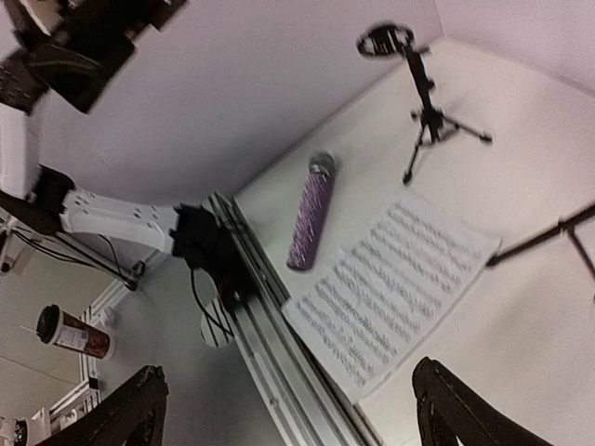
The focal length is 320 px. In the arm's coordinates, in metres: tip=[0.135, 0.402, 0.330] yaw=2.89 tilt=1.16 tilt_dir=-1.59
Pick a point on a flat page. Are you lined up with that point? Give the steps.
Flat page: pixel (390, 283)
Going straight down, the gripper lands at: (417, 406)
Error right in the picture ~ -0.010 m
Error up in the picture ~ 0.180 m
Picture right, in the arm's axes = (cos(yaw), sin(yaw)) = (cos(2.89), sin(2.89)) = (-0.969, 0.249)
Picture up, in the arm's axes = (-sin(yaw), cos(yaw)) = (-0.249, -0.969)
Move = error right * picture right + error up * picture up = -0.010 * (-0.969, 0.249) + 0.180 * (-0.249, -0.969) = (-0.035, -0.177) m
New position = tip + move = (0.135, 0.402) + (-0.035, -0.177) = (0.100, 0.225) m
Length of the move = sqrt((-0.035)**2 + (-0.177)**2) = 0.180 m
Lined up (within 0.02 m)? 0.180 >= 0.02, so no
